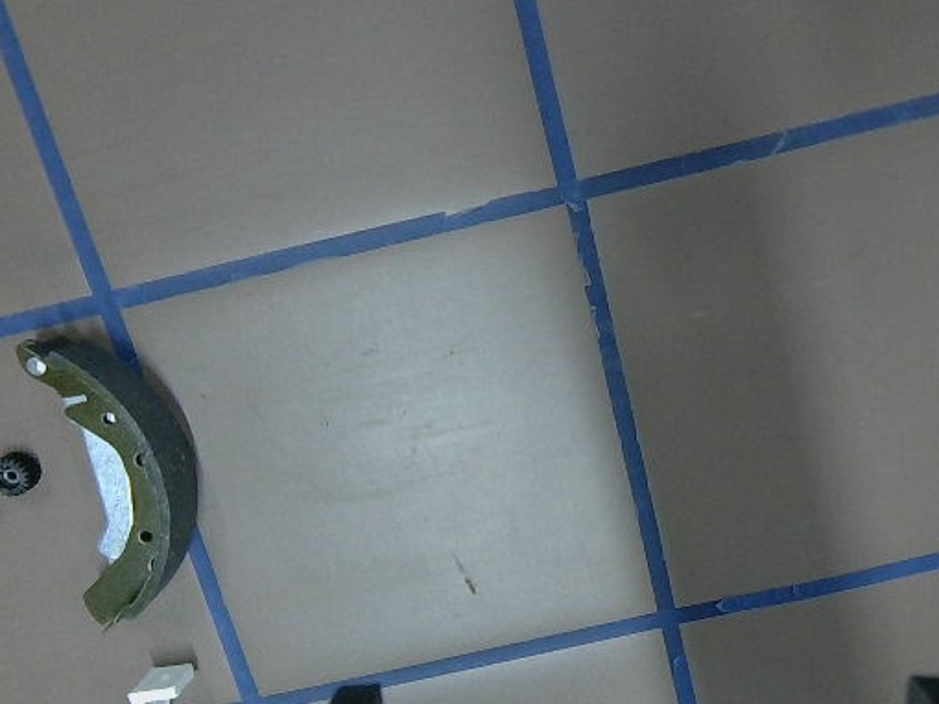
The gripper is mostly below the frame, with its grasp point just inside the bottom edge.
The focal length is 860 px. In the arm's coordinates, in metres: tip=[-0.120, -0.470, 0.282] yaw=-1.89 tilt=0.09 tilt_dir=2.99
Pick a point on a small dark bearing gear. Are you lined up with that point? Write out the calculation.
Small dark bearing gear: pixel (17, 472)
Going straight down, the gripper lands at: (591, 391)
Gap right in the picture ≈ -0.298 m
Gap up in the picture ≈ -0.035 m
Picture right, in the arm's axes = (cos(yaw), sin(yaw)) = (cos(-1.89), sin(-1.89)) = (-0.314, -0.949)
Picture up, in the arm's axes = (-sin(yaw), cos(yaw)) = (0.949, -0.314)
Move = gap right × picture right + gap up × picture up = -0.298 × (-0.314, -0.949) + (-0.035) × (0.949, -0.314) = (0.060, 0.294) m
Goal = tip + move = (-0.120, -0.470) + (0.060, 0.294) = (-0.060, -0.176) m
Length of the move = √(0.060² + 0.294²) = 0.300 m
Lined up (within 0.02 m)? 0.300 ≥ 0.02, so no
